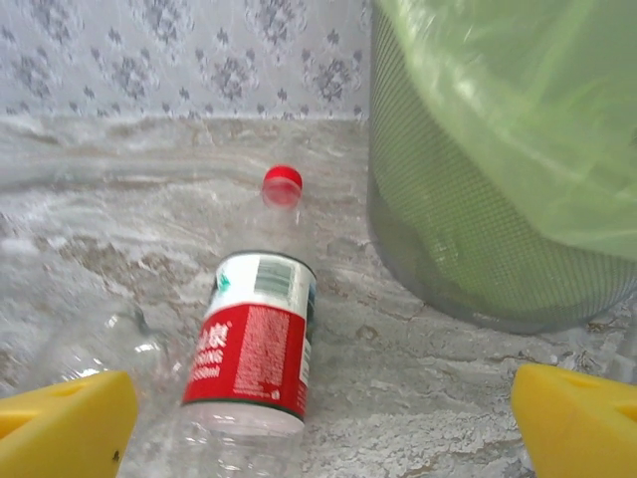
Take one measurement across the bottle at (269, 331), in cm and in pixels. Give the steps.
Actual size ≈ 6.1 cm
Edges: (206, 314), (310, 343)
Size in the image = √((310 − 206)² + (343 − 314)²) = 108 px
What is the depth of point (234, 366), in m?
0.19
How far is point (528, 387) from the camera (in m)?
0.09
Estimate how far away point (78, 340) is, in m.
0.26
